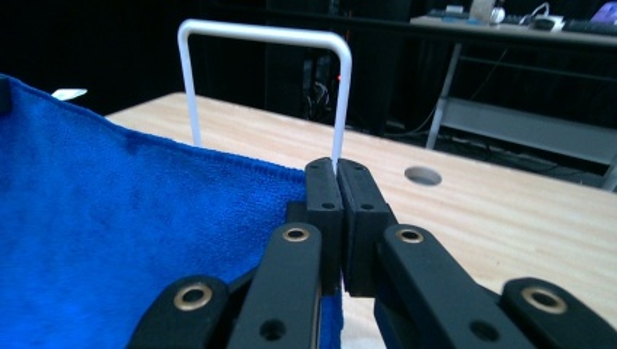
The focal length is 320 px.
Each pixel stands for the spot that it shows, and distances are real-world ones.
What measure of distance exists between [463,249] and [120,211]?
0.301 meters

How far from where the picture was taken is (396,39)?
1454 millimetres

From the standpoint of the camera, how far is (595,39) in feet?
2.603

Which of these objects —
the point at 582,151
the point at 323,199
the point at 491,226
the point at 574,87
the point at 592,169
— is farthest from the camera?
the point at 592,169

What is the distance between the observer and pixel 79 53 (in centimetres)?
112.9

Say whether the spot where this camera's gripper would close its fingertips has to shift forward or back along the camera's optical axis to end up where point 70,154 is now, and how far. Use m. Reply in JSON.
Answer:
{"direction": "forward", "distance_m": 0.077}

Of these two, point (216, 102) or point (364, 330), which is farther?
point (216, 102)

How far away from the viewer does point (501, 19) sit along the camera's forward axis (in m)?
1.106

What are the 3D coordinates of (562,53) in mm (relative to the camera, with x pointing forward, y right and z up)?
(826, 670, 319)

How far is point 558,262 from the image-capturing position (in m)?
0.305

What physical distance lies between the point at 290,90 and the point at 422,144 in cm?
86.9

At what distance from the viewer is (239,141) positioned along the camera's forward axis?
507 mm

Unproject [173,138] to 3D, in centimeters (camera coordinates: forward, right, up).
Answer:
(51.0, -21.7, 5.7)

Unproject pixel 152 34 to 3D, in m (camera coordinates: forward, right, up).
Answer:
(1.335, -0.662, 0.596)

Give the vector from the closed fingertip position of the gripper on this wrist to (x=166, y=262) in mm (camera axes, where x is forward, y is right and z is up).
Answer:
(44, -79, -37)

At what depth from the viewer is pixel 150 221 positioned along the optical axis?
164 millimetres

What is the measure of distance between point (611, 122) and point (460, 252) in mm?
1847

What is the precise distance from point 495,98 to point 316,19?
1181 millimetres

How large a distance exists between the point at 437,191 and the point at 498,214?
0.237 feet

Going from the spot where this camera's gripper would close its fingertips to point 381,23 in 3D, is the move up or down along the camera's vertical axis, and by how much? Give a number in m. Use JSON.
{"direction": "up", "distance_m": 0.491}

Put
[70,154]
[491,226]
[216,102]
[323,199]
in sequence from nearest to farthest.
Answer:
1. [323,199]
2. [70,154]
3. [491,226]
4. [216,102]

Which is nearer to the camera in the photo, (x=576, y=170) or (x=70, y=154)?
(x=70, y=154)

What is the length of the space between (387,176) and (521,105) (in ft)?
5.533

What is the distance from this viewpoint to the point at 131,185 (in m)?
0.171

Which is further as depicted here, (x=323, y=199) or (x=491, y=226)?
(x=491, y=226)

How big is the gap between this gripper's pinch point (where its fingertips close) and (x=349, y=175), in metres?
0.016

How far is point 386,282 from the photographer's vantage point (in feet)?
0.240
